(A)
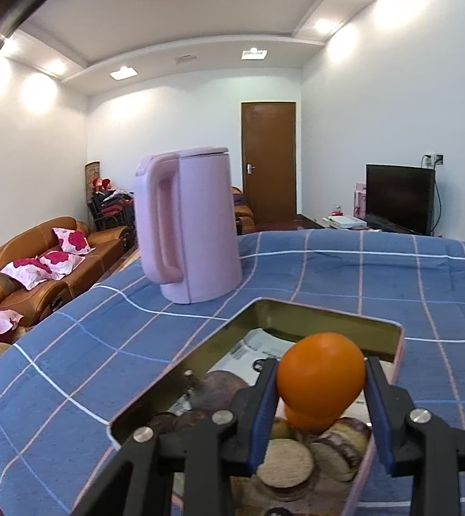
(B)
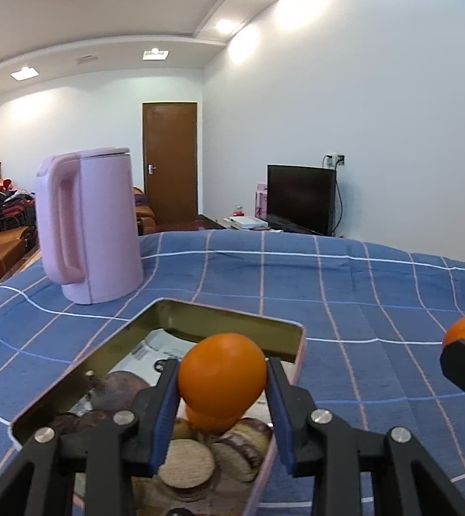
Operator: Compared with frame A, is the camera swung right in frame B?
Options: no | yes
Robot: yes
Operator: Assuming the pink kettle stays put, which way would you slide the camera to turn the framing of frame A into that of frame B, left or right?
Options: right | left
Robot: right
